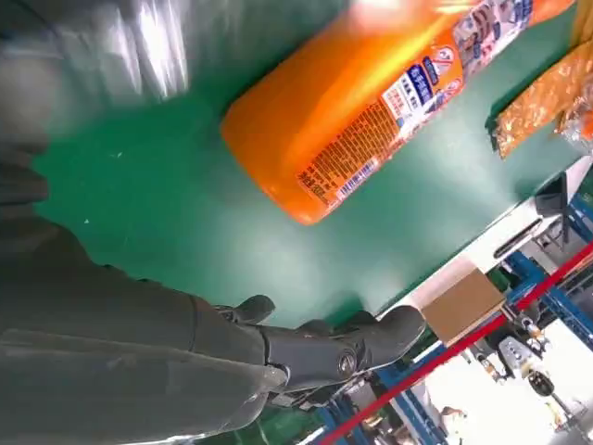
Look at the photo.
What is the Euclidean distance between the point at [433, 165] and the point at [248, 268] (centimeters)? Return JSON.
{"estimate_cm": 23.9}
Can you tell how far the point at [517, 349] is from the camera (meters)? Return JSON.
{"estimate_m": 3.411}
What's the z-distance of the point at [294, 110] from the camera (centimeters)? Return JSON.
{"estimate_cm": 20.4}
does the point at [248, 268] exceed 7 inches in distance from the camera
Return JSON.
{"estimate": true}
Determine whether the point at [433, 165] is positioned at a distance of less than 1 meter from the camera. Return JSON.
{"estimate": true}
